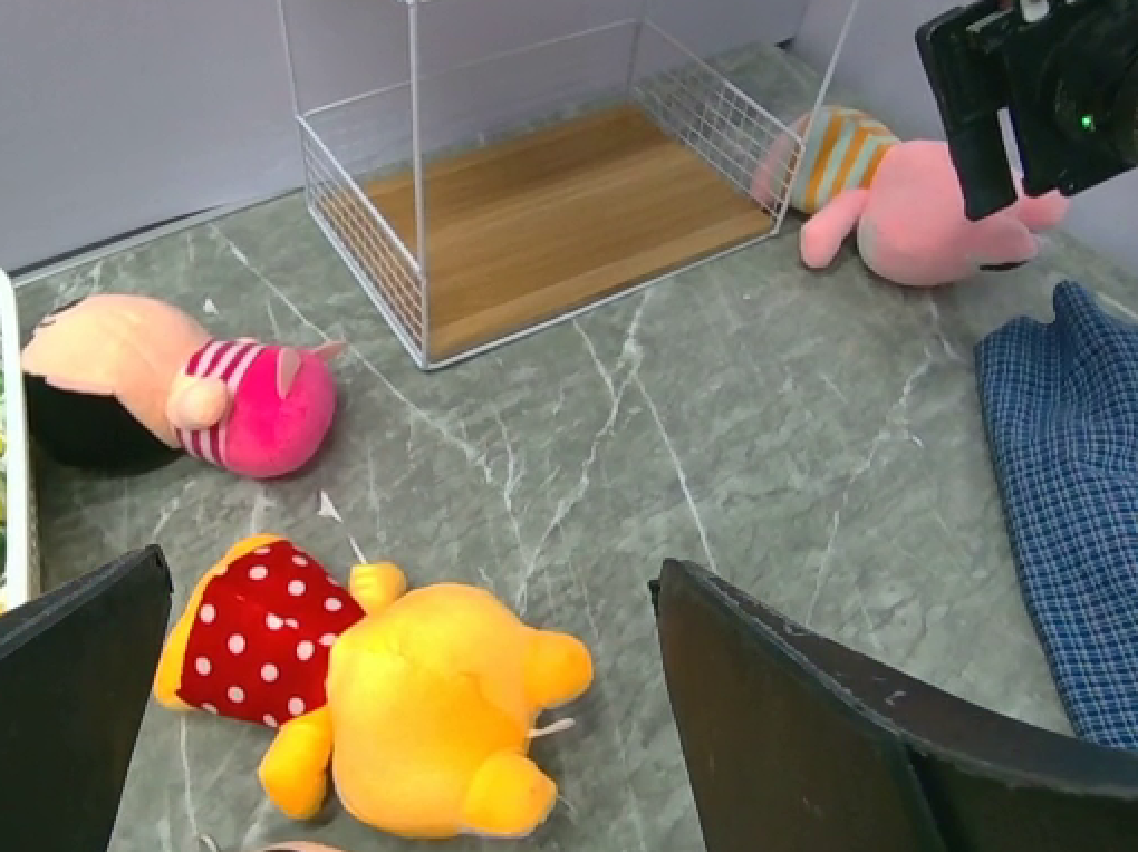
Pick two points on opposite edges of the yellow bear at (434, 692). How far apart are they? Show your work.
True size ≈ 10.8 cm
Endpoints: (393, 832), (465, 588)
Size in pixels = sqrt((465 - 393)^2 + (832 - 588)^2) = 254 px
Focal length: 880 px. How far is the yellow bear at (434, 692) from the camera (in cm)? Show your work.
Distance = focal length * true size / size in pixels = 880 * 10.8 / 254 = 37.4 cm
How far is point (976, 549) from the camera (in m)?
0.49
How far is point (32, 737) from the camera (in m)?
0.10
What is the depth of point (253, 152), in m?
0.67
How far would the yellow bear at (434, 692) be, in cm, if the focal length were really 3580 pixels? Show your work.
Distance = focal length * true size / size in pixels = 3580 * 10.8 / 254 = 152.2 cm
